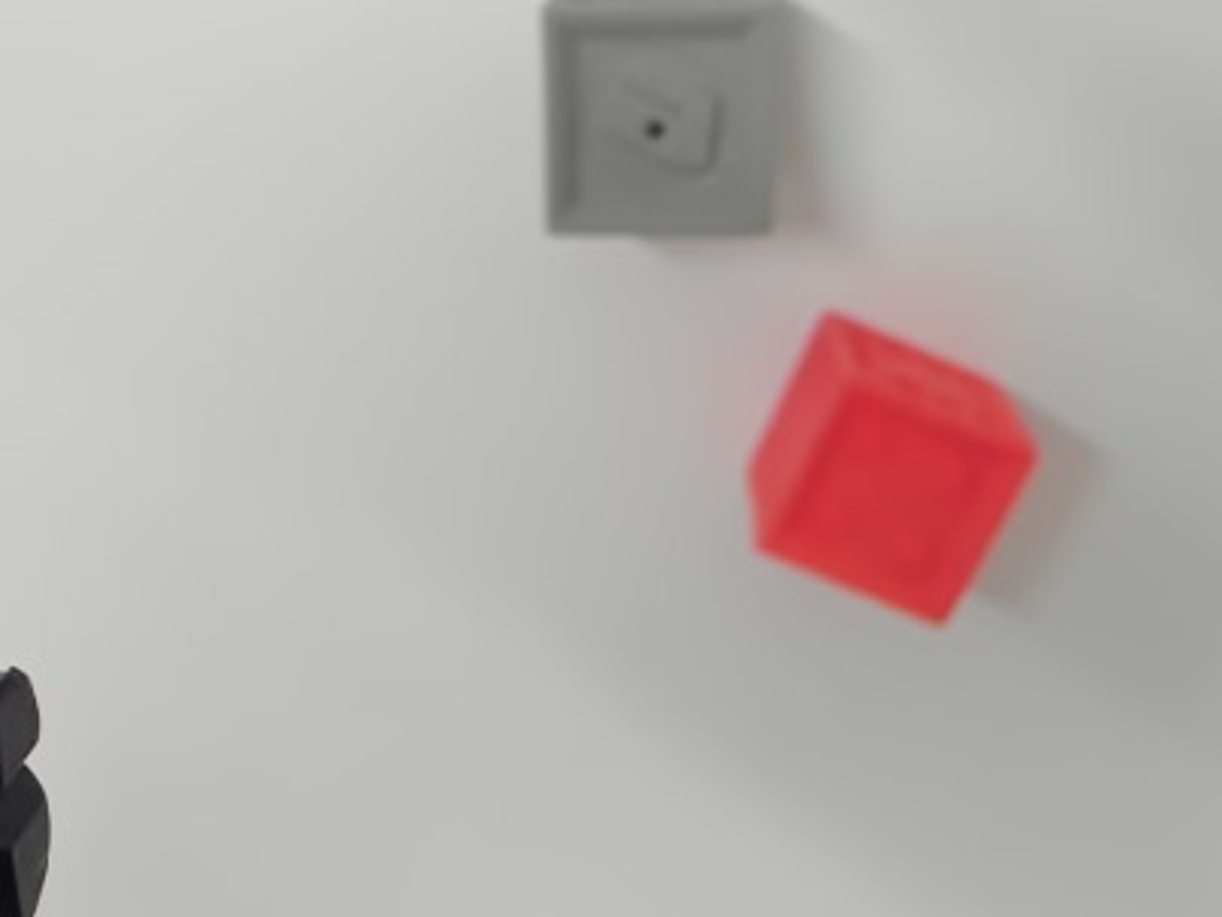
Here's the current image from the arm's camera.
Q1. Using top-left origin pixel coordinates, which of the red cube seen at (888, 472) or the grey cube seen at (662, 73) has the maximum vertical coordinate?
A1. The red cube.

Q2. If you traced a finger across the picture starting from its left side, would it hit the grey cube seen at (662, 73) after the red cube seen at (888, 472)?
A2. No.

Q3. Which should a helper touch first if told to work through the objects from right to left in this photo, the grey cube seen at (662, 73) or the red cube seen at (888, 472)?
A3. The red cube.

